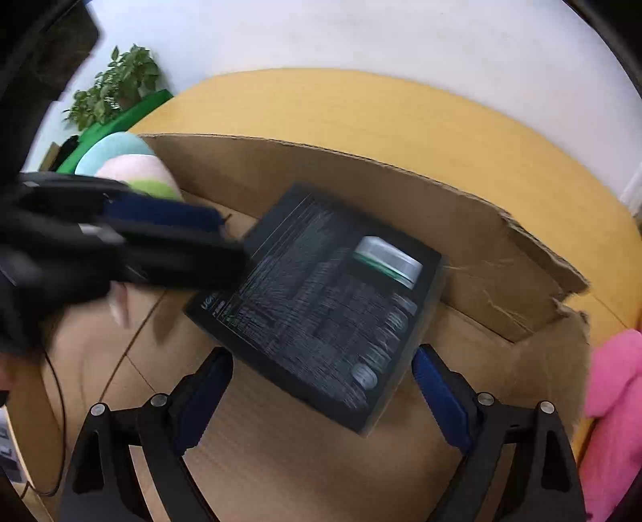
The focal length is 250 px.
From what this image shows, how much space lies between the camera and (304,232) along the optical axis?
0.385ft

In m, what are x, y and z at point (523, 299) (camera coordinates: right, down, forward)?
(0.106, 0.012, 0.097)

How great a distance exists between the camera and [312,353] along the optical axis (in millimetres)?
92

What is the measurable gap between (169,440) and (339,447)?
90 mm

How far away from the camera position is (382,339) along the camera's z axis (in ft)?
0.310

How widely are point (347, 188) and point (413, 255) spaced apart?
46 millimetres

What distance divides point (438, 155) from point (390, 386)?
0.773ft

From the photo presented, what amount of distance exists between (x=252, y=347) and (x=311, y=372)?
2.5 centimetres

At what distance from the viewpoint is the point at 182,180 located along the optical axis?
0.666 feet

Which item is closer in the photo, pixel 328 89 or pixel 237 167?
pixel 237 167

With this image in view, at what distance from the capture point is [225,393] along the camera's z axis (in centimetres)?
12.6

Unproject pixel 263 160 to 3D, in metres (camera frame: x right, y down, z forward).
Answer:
(-0.034, -0.068, 0.129)

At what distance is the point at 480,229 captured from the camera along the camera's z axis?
0.291ft

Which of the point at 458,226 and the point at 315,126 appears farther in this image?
the point at 315,126

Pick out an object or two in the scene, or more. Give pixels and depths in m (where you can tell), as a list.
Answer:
- potted plant (116, 84)
- box (321, 297): 0.103 m
- yellow table (401, 117): 0.263 m

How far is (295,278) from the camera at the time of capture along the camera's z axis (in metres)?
0.107

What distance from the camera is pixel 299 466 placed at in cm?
10.3

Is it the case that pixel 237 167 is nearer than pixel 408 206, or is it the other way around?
pixel 408 206
